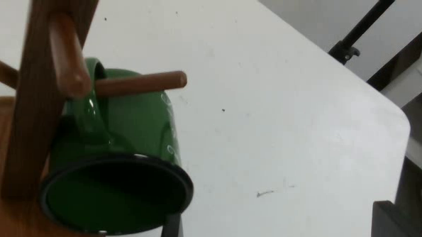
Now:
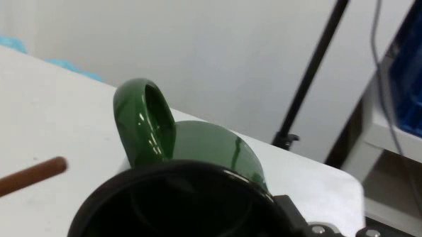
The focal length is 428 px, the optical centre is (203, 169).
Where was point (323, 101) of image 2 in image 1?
[393, 17]
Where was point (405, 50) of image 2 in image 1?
out of view
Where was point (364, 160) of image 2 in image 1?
[409, 89]
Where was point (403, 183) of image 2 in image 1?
out of view
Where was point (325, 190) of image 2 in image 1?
[375, 123]
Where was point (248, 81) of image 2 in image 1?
out of view
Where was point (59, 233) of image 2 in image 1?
hidden
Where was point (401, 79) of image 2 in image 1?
out of view
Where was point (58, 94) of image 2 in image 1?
out of view
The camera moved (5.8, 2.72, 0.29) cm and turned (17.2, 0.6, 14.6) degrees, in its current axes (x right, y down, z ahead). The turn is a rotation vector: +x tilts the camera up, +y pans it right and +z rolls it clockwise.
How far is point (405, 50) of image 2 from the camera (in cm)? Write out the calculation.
Match in image 1: out of view, so can't triangulate
Estimated depth ~ 118.9 cm
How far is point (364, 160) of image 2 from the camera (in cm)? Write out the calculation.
Match in image 1: (409, 89)
Lens distortion: small
Corrected for the turn = (409, 89) rotated by (-17.2, -0.6, -14.6) degrees = (388, 170)
Disparity in x = 388 - 364 = 24 px
Pixels from centre = 388 - 203 = 185 px
Depth = (focal length * move right - pixels from centre * move ahead) / disparity = (428 * 5.8 - 185 * 0.29) / 24 = (2482.4 - 53.65) / 24 = 2428.75 / 24 = 101.2 cm
